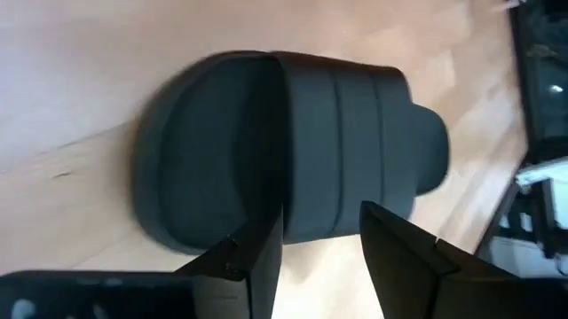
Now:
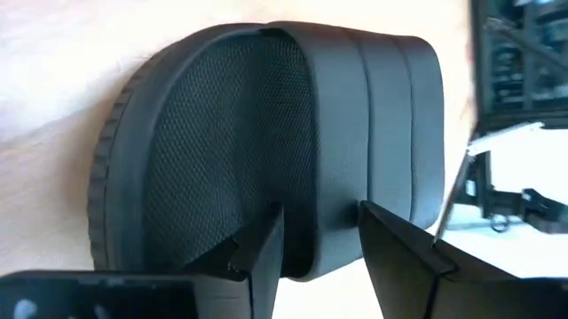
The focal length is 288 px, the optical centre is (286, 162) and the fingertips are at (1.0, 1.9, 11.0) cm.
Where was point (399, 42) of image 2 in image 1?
[373, 72]
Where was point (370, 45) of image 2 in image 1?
[345, 75]
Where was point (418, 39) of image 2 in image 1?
[394, 70]
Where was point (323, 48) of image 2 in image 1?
[300, 76]
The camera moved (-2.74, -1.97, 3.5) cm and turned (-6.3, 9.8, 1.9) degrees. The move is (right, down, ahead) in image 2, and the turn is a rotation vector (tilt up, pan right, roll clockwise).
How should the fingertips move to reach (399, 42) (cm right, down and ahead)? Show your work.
Match in image 1: (373, 72)
Lens distortion: small
Without the rotation = (373, 72) rotated by (6.3, -9.8, -1.9) degrees = (320, 38)
Shift in x = 320 - 399 = -79 px
Pixels from centre = 320 - 286 = 34 px
Depth = (focal length · move right - pixels from centre · move ahead) / shift = (288 · (-2.74) - 34 · 3.5) / (-79) = (-789.12 - 119) / (-79) = -908.12 / (-79) = 11.5 cm
Right of the camera = (x - centre x) · depth / focal length = (399 - 286) · 11.5 / 288 = 4.5 cm
Down from the camera = (y - centre y) · depth / focal length = (42 - 162) · 11.5 / 288 = -4.8 cm
Offset = (right, down, depth) - fingertips = (4.5, -4.8, 11.5) - (1.0, 1.9, 11.0) = (3.5, -6.7, 0.5) cm
Would the fingertips close on that exact spot? no
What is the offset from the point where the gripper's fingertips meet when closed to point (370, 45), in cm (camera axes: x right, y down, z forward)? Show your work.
Match in image 1: (345, 75)
Lens distortion: small
Without the rotation = (345, 75) rotated by (6.3, -9.8, -1.9) degrees = (293, 40)
Shift in x = 293 - 370 = -77 px
Pixels from centre = 293 - 286 = 7 px
Depth = (focal length · move right - pixels from centre · move ahead) / shift = (288 · (-2.74) - 7 · 3.5) / (-77) = (-789.12 - 24.5) / (-77) = -813.62 / (-77) = 10.6 cm
Right of the camera = (x - centre x) · depth / focal length = (370 - 286) · 10.6 / 288 = 3.1 cm
Down from the camera = (y - centre y) · depth / focal length = (45 - 162) · 10.6 / 288 = -4.3 cm
Offset = (right, down, depth) - fingertips = (3.1, -4.3, 10.6) - (1.0, 1.9, 11.0) = (2.1, -6.2, -0.4) cm
Would the fingertips close on that exact spot? no
